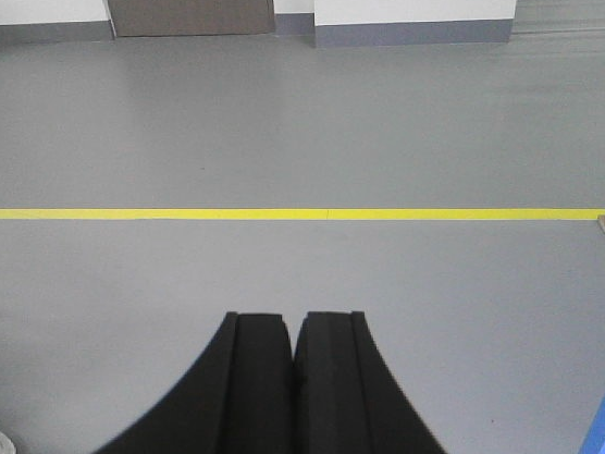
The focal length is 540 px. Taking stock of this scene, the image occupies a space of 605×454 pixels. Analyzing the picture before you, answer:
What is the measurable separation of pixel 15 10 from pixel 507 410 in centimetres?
325.3

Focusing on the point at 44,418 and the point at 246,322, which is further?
the point at 44,418

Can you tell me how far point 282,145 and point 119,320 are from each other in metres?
0.941

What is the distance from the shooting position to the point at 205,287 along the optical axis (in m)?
1.422

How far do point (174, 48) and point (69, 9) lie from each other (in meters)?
0.675

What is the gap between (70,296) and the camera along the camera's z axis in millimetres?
1435

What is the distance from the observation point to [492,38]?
2.757 meters

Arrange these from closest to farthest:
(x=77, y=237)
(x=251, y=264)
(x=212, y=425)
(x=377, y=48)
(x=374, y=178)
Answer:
(x=212, y=425)
(x=251, y=264)
(x=77, y=237)
(x=374, y=178)
(x=377, y=48)

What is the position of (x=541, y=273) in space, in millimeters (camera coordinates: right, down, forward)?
(602, 118, 1376)

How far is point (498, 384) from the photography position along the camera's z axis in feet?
3.710

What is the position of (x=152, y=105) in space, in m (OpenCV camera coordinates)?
(-0.666, -0.544, 2.382)

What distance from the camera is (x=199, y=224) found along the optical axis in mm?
1647

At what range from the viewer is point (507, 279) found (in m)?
1.370

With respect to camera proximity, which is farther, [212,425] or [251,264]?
[251,264]

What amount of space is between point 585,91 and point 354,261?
1402mm

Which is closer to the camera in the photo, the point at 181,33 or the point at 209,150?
the point at 209,150

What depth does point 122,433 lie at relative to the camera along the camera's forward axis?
0.288 ft

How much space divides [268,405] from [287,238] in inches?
57.85

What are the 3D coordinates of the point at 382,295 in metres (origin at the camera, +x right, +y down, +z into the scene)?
(0.200, 0.171, 1.355)

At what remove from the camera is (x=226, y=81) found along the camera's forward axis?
2540 millimetres

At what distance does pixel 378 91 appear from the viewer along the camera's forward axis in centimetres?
232.8

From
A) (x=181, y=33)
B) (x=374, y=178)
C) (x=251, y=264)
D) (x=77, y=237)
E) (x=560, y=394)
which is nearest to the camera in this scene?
(x=560, y=394)

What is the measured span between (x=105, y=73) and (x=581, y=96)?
220.0 cm
